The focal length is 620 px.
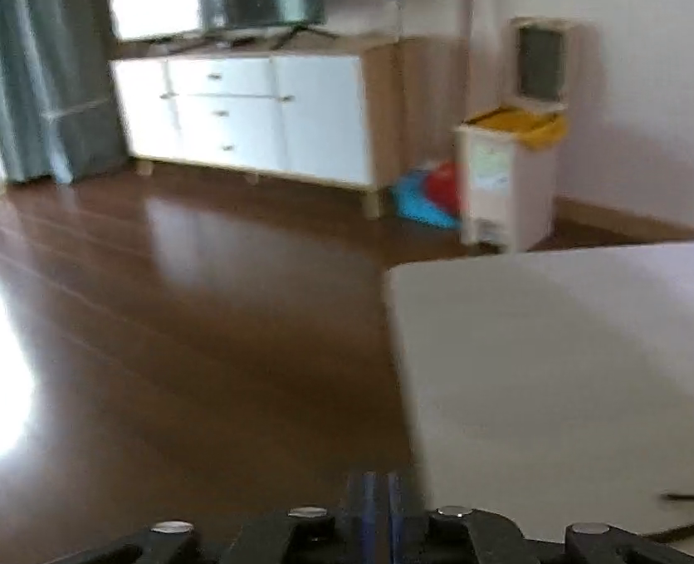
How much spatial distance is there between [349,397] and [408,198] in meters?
0.899

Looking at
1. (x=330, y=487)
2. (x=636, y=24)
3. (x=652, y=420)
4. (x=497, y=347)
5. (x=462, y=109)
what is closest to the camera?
(x=652, y=420)

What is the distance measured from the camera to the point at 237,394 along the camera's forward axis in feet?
4.604

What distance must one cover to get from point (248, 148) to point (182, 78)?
425mm

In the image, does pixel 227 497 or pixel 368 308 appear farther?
pixel 368 308

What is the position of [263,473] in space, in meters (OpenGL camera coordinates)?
(-0.167, -0.375, -1.181)

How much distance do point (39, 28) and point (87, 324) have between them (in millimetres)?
1808

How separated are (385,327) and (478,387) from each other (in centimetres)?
126.8

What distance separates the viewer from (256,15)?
2.119 meters

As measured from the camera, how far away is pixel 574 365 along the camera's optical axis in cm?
31.5

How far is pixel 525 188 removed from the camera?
5.561 ft

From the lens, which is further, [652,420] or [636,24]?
[636,24]

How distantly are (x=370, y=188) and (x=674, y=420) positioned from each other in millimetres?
1791

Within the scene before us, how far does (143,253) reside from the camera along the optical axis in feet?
6.969

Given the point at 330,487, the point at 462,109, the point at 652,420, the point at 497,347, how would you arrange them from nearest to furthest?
the point at 652,420 < the point at 497,347 < the point at 330,487 < the point at 462,109

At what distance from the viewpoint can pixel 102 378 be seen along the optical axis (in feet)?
4.960

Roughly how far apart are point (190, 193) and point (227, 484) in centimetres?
168.7

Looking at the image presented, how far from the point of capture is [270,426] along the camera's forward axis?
1.301 meters

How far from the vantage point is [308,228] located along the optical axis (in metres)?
2.127

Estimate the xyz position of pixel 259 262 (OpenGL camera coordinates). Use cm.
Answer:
(-27.7, 6.5, -196.3)

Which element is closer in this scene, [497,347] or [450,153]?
[497,347]

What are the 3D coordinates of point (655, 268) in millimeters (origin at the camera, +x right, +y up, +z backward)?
(215, 13, -399)

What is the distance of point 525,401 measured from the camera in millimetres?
294
